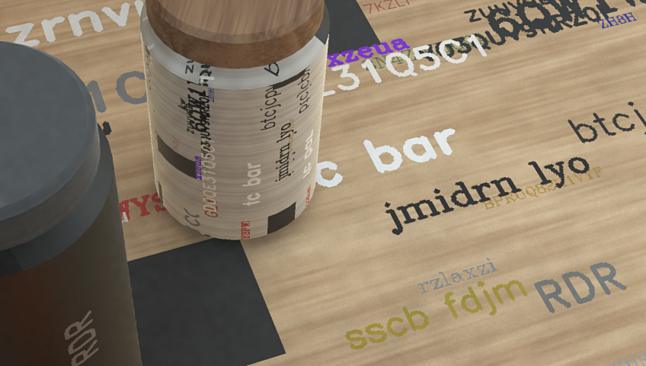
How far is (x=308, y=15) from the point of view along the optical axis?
1.134 feet

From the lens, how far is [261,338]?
0.397 metres

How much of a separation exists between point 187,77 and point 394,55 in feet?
0.520

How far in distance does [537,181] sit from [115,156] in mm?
172

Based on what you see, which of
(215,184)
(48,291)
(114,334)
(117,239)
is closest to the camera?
(48,291)

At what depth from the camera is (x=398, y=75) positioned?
0.481 m

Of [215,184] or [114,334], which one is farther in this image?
[215,184]

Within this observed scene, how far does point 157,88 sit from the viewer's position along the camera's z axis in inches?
14.45

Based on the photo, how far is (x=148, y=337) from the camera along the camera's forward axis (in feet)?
1.293

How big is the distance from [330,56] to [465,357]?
6.13 inches

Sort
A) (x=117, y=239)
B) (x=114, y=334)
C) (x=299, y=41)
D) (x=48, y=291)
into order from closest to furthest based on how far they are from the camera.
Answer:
(x=48, y=291)
(x=117, y=239)
(x=114, y=334)
(x=299, y=41)

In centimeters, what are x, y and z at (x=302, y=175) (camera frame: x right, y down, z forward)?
(-0.7, -0.3, 40.5)

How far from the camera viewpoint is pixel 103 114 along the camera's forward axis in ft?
1.499

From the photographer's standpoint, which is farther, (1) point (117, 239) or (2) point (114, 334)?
(2) point (114, 334)

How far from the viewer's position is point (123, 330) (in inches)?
12.68

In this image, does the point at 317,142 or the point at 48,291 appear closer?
the point at 48,291

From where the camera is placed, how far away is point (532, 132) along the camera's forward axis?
0.465 m

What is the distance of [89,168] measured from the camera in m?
0.264

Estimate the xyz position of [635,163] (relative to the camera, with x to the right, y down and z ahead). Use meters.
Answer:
(0.130, -0.008, 0.458)

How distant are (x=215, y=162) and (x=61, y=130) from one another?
4.72 inches

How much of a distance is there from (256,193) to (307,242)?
39mm

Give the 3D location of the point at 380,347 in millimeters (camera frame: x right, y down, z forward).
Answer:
(21, 59, 397)

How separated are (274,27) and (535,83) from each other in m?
0.180
